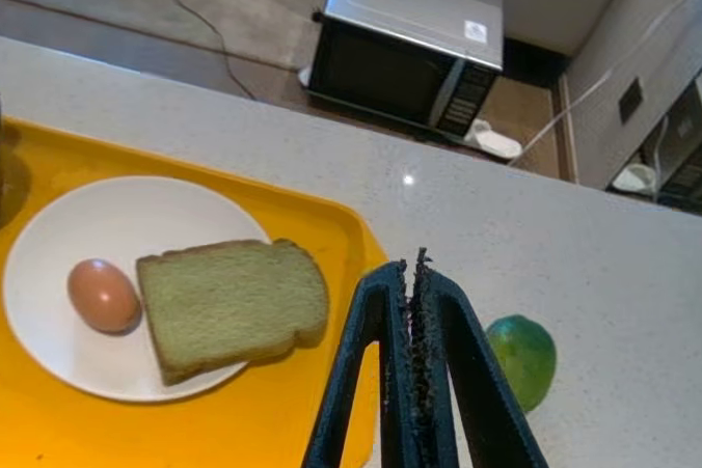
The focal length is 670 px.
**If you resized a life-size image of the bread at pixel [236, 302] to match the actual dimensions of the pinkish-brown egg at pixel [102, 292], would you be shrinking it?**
yes

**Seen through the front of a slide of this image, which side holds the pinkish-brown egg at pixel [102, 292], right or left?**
left

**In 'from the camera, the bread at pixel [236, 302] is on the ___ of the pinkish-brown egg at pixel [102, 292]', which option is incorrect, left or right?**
left

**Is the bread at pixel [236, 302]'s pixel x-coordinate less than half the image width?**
yes

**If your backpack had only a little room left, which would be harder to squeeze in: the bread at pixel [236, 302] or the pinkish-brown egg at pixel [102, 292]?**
the bread

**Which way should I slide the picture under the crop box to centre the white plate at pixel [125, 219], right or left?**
right

